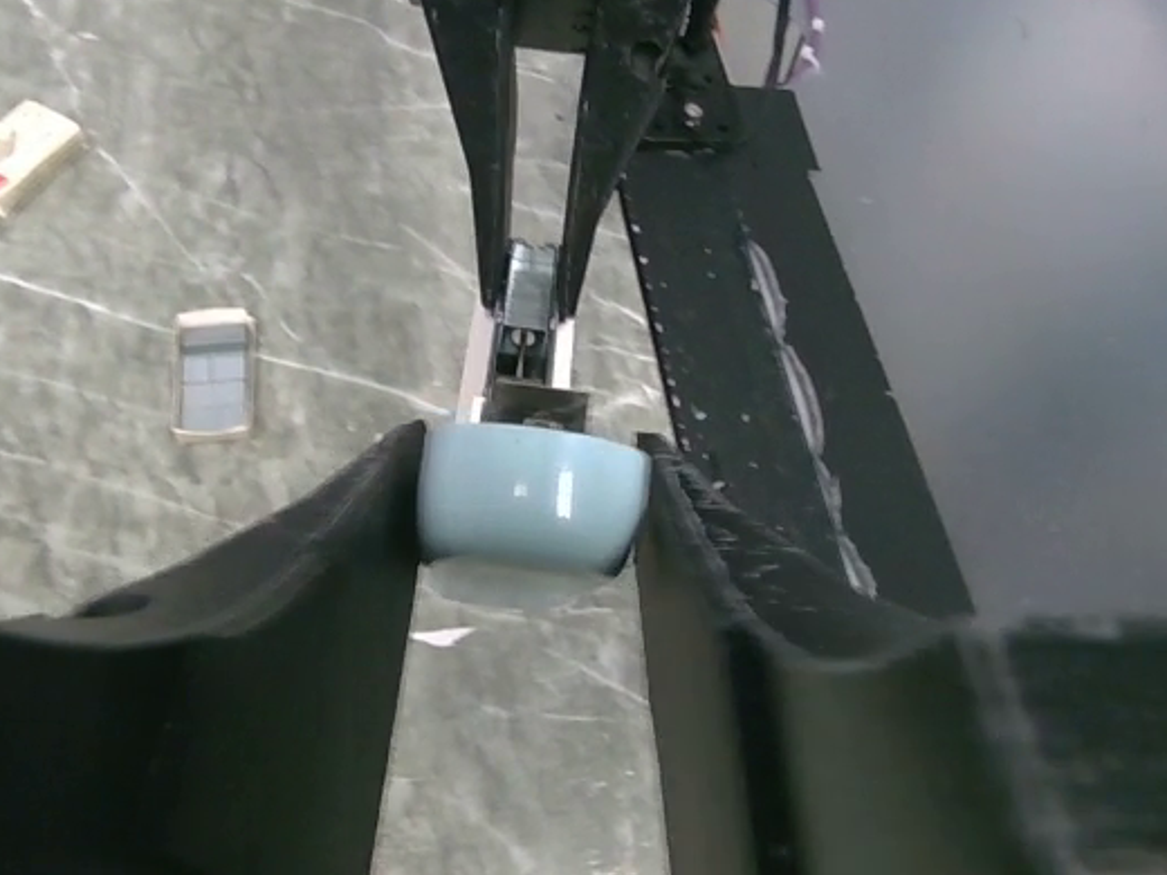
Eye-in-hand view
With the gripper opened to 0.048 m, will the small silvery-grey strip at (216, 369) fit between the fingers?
Yes

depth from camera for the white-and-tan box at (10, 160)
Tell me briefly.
0.406 m.

